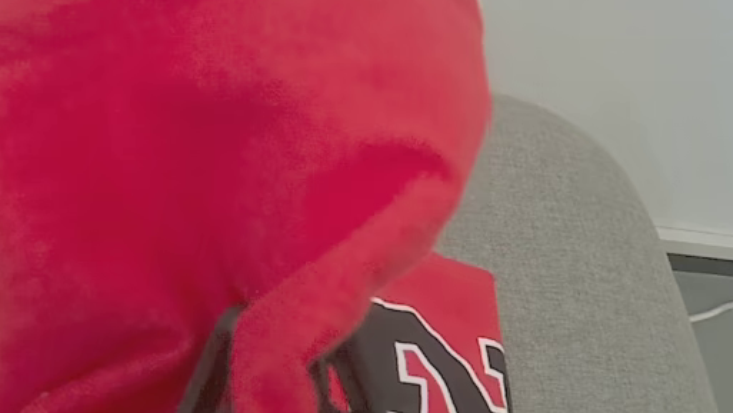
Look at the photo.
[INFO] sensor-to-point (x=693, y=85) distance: 0.50 meters
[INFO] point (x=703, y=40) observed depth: 0.47 meters
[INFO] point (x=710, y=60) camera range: 0.48 meters
